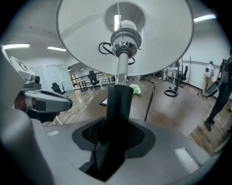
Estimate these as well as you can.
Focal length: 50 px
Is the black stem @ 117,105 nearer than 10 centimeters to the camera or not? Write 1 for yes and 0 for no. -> 1
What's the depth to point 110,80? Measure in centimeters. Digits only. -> 381.6
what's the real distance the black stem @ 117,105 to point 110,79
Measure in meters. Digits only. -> 3.851
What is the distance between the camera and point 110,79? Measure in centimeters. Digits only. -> 379.5
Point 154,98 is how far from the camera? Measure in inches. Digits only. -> 16.8
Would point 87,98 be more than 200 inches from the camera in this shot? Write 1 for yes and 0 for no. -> 0
